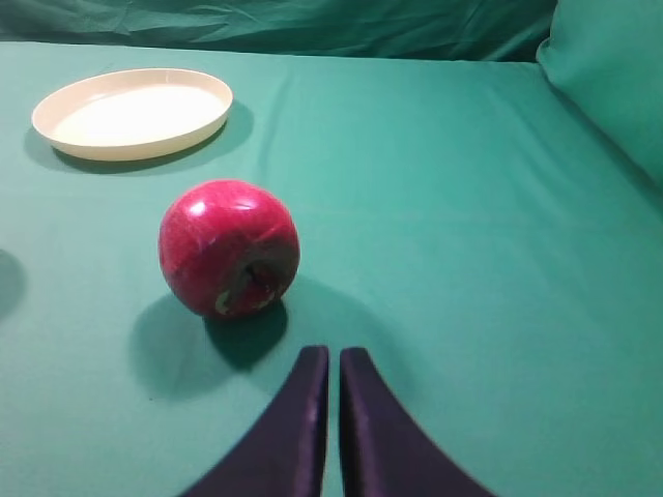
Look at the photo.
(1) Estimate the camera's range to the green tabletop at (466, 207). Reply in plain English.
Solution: Maybe 404 mm.
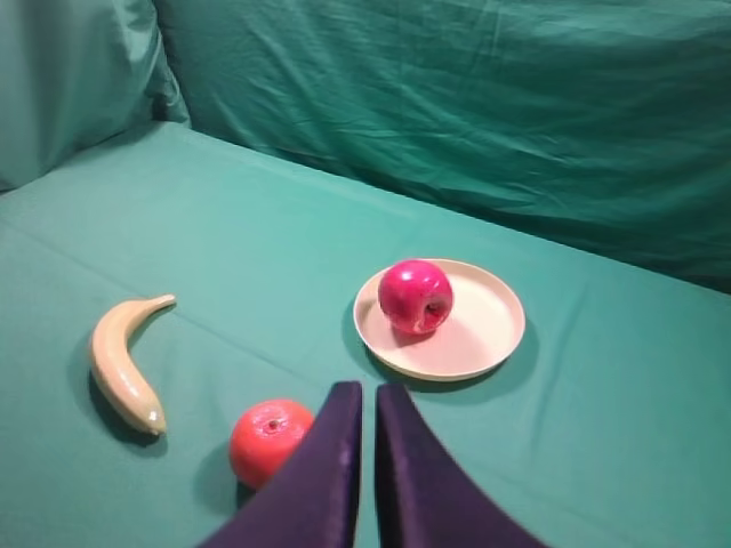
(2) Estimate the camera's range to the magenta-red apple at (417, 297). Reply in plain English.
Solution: Maybe 571 mm.
